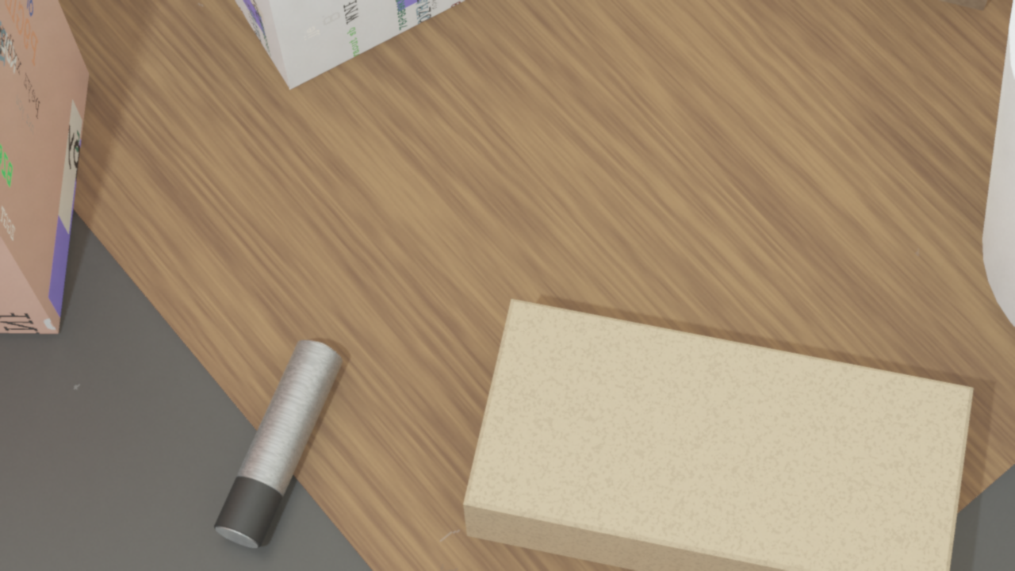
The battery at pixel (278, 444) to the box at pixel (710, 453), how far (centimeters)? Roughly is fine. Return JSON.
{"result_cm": 9}
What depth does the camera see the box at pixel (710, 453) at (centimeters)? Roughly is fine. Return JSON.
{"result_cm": 39}
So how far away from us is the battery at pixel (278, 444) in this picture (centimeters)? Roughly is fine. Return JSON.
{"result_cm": 41}
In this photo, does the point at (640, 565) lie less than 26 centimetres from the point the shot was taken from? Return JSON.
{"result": false}
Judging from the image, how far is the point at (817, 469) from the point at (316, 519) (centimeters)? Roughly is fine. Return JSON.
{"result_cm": 10}
